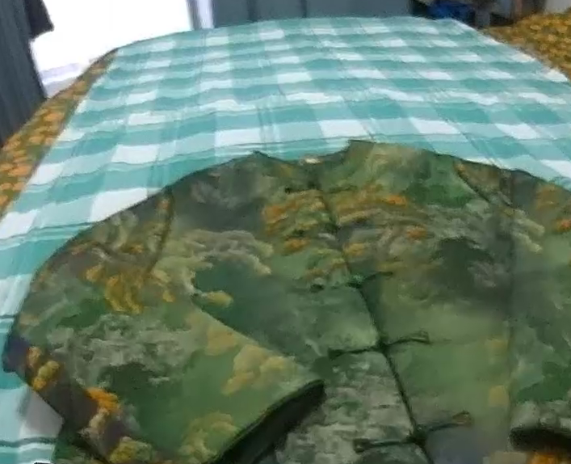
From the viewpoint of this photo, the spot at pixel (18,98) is 8 ft away.
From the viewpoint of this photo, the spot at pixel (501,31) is 5 ft away.
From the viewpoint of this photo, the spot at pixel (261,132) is 3 ft away.
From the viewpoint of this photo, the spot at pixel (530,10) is 7 ft away.
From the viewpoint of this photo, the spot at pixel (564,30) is 5 ft away.
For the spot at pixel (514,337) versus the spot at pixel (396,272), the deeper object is the spot at pixel (396,272).
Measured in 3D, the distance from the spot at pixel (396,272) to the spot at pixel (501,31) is 5 ft.
